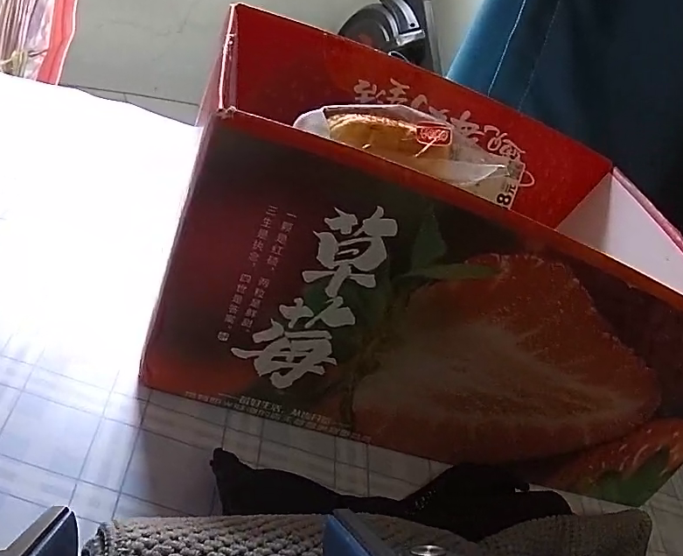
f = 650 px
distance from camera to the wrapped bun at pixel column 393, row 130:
14 inches
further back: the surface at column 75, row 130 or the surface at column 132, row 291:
the surface at column 75, row 130
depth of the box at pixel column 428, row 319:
10 inches
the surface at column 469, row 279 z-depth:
10 inches
